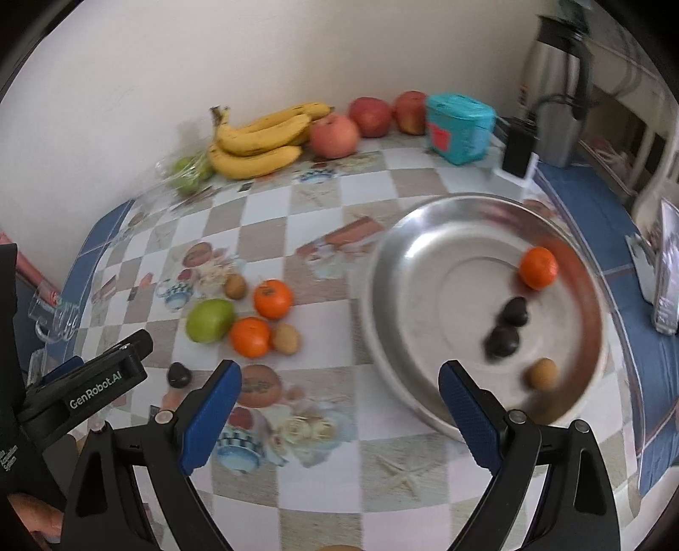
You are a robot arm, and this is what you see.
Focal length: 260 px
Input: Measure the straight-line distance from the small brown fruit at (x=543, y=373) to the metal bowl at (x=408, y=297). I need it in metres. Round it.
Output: I'd say 0.14 metres.
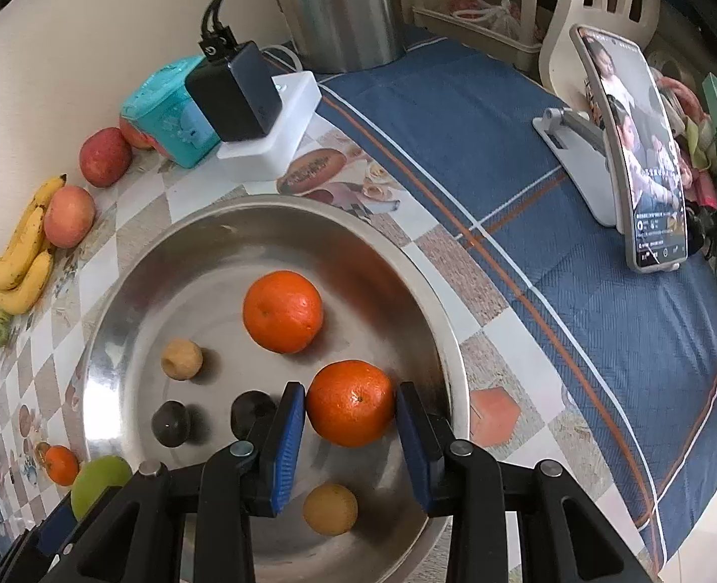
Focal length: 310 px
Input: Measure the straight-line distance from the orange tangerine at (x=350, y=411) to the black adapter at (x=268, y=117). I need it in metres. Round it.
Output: I'd say 0.19 metres.
